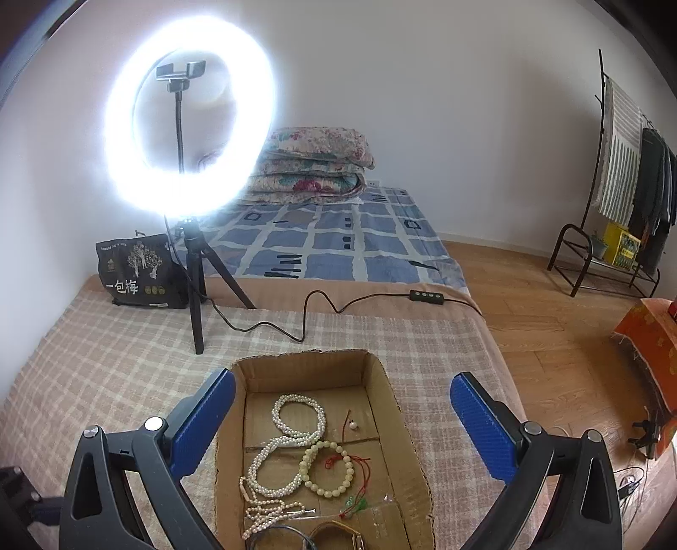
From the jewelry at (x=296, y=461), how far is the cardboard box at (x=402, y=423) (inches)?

About 5 in.

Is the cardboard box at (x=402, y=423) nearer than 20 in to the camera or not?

yes

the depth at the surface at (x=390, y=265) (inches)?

Its depth is about 25 in.

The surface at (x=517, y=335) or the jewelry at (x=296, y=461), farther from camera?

It would be the surface at (x=517, y=335).

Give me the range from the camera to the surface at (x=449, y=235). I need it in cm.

157 cm, roughly.

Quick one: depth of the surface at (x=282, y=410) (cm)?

29 cm, roughly.

